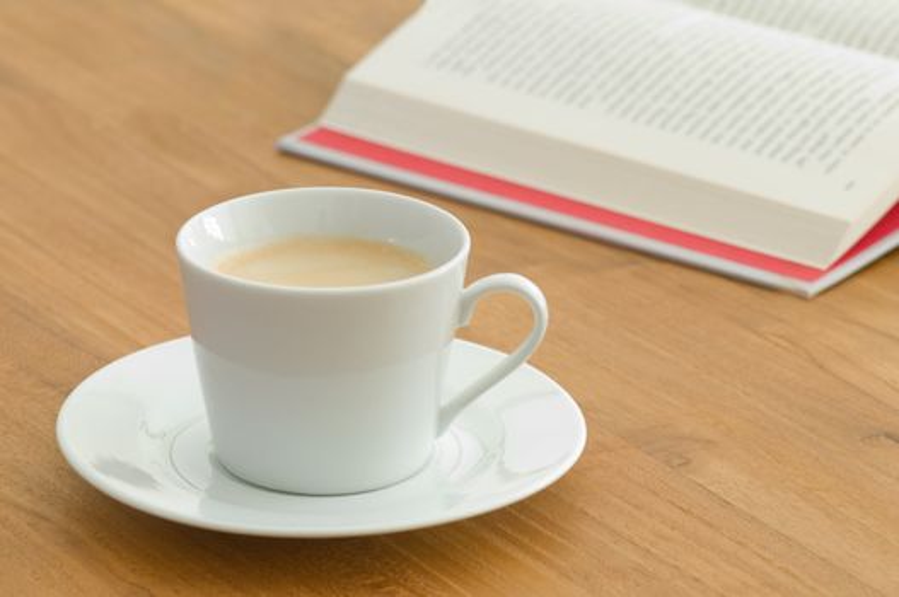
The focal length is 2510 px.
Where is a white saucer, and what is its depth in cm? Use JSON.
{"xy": [190, 481], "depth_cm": 70.1}
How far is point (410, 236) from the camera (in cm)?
73.4
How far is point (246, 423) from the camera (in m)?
0.697
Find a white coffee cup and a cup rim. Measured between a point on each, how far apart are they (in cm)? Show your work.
White coffee cup: at (331, 341), depth ≈ 68.0 cm
Cup rim: at (323, 289), depth ≈ 67.5 cm
Difference across the image ≈ 1.4 cm
Depth difference = 68.0 - 67.5 = 0.5 cm
Straight-line distance = √(difference across the image² + depth difference²) = √(1.4² + 0.5²) = 1.5 cm
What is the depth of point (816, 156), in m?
0.950
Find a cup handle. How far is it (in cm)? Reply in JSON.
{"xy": [510, 359], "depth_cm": 72.1}
